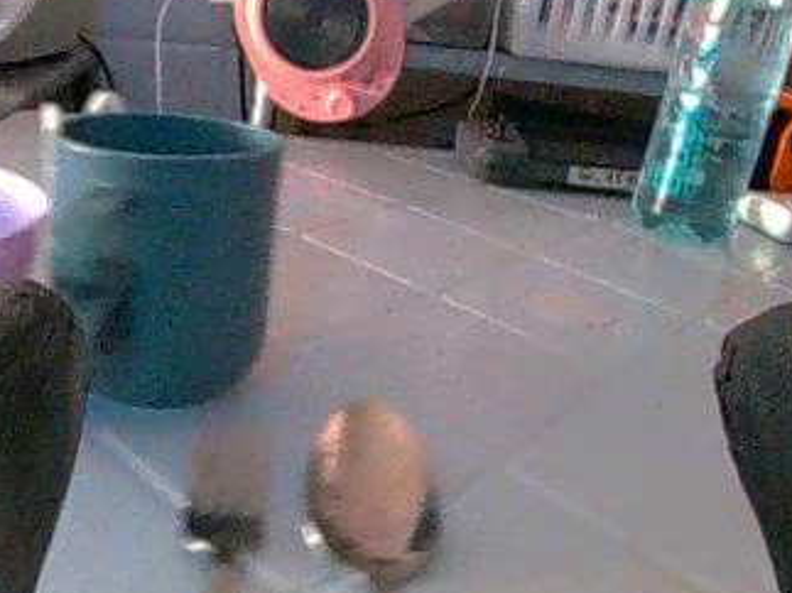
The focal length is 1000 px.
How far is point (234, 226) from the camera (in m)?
0.32
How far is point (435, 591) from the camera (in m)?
0.27
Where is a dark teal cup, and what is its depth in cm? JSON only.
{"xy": [163, 224], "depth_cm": 30.5}
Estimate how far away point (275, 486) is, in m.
0.30
